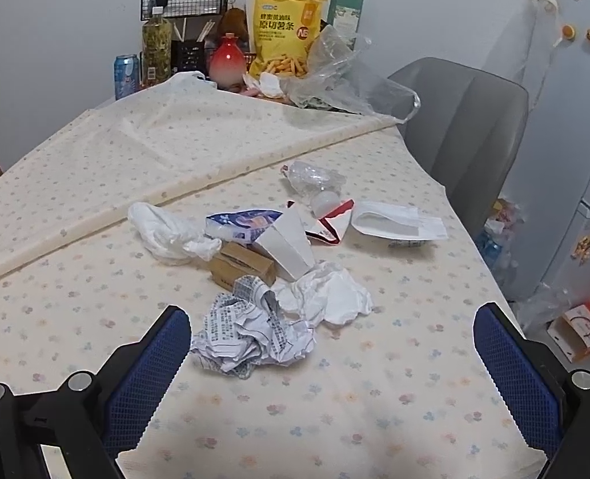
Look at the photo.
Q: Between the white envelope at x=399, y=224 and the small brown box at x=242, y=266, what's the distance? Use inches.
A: 5.9 inches
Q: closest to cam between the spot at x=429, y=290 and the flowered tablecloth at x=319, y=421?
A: The flowered tablecloth at x=319, y=421
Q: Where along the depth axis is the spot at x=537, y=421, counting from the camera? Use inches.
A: 2.4 inches
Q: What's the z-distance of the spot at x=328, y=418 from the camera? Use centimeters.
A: 20.8 centimeters
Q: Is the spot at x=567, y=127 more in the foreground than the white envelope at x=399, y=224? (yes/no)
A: No
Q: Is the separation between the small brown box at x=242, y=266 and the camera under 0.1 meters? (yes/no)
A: No
